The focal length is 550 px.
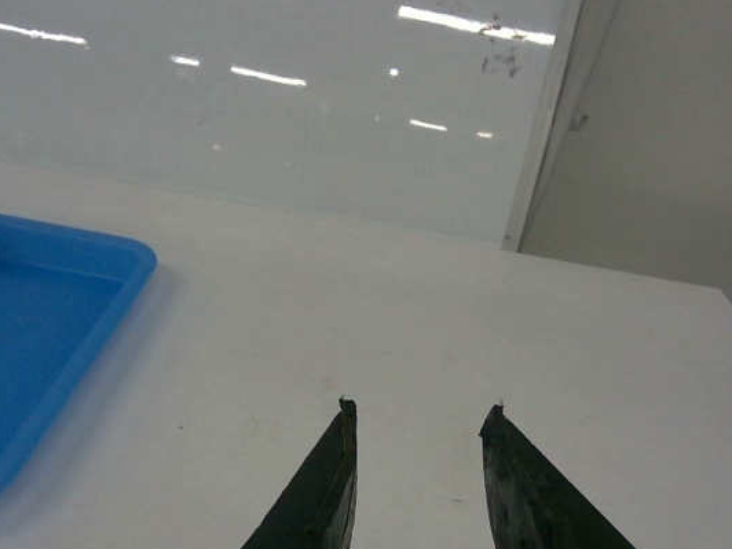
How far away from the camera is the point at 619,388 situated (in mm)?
468

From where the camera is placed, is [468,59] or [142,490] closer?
[142,490]

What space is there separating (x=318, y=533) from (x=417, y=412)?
349 millimetres

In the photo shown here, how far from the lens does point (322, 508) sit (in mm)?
72

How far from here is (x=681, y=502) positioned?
14.89 inches

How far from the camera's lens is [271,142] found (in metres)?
0.615

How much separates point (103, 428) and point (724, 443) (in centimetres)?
46.6

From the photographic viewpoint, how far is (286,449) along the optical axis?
0.358 metres

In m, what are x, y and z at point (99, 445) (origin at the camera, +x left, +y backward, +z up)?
(0.164, -0.335, -0.106)

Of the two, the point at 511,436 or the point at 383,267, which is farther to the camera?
the point at 383,267

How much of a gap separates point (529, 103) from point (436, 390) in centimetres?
34.5

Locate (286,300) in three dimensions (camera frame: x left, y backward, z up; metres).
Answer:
(0.069, -0.485, -0.024)

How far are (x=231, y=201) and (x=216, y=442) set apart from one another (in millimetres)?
340

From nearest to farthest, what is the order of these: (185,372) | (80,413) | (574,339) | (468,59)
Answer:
(80,413) → (185,372) → (574,339) → (468,59)

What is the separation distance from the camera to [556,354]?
1.610 ft

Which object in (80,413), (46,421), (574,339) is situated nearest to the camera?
(46,421)

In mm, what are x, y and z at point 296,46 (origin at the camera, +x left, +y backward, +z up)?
(72, -587, 236)

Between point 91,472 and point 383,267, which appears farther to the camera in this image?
point 383,267

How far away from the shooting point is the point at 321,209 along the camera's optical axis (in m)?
0.635

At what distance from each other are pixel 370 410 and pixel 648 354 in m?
0.290

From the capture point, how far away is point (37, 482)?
308 millimetres

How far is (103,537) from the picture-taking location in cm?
28.9

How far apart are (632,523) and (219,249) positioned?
409 millimetres
